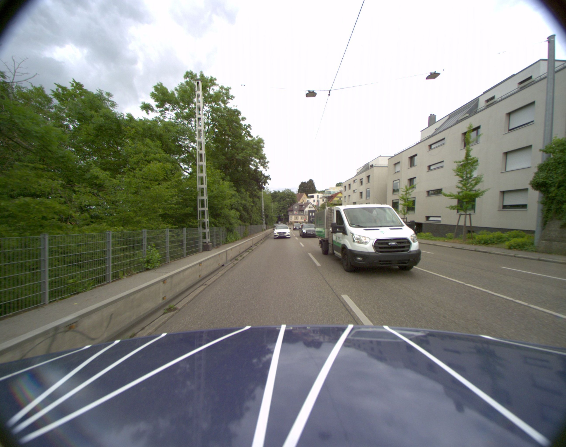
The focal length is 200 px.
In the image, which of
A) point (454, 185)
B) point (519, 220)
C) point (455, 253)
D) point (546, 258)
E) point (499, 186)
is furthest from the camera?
point (454, 185)

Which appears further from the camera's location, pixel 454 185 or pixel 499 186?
pixel 454 185

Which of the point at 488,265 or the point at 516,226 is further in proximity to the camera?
the point at 516,226

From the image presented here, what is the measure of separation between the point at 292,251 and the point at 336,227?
16.5 feet

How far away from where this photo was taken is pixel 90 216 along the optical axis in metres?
6.25

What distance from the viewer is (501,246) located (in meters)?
11.4

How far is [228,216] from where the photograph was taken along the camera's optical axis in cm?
1459

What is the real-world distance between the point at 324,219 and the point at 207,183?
683 centimetres

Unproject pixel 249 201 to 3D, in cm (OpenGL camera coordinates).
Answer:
(-343, 242, -1957)

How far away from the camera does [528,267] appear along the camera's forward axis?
24.0 ft

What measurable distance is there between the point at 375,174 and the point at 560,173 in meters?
28.9

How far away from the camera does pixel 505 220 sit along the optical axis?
14.6 m

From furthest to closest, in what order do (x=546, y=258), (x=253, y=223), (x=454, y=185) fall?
(x=253, y=223)
(x=454, y=185)
(x=546, y=258)

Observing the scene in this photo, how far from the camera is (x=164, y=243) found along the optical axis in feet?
28.7

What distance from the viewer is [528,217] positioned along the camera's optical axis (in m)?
13.2

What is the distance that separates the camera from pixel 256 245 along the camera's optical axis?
14.1 m

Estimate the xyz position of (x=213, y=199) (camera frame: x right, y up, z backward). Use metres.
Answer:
(-4.10, 1.51, -11.55)

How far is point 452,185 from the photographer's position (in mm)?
19212

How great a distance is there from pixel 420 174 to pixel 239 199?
2138 cm

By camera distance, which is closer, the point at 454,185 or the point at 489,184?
the point at 489,184

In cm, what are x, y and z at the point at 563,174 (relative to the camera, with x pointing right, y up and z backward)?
(1153, 209, -819)

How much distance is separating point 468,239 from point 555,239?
6.04 meters

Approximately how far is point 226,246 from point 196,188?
16.0ft
